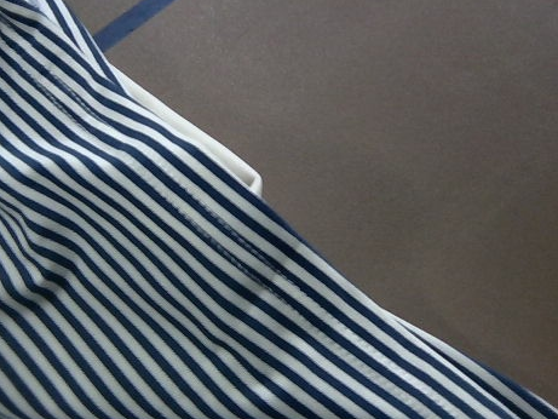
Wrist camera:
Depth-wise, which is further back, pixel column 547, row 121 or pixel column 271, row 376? I think pixel column 547, row 121.
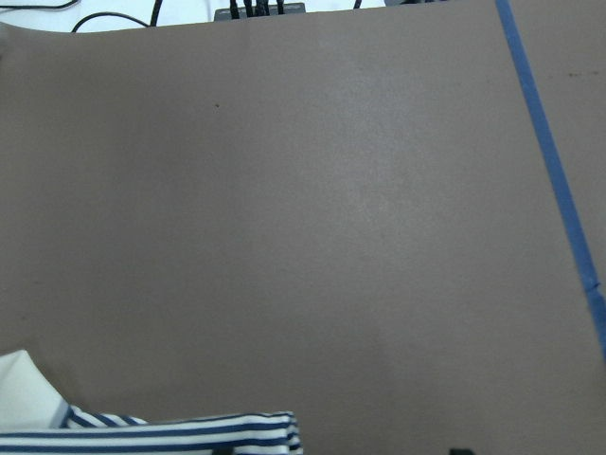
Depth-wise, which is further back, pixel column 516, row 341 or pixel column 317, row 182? I think pixel column 317, row 182.
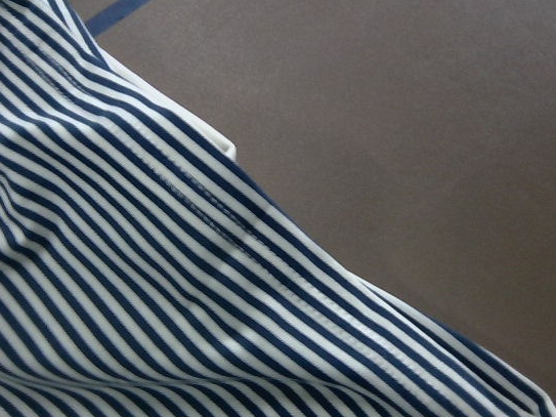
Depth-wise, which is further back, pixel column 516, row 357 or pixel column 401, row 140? I think pixel column 401, row 140.
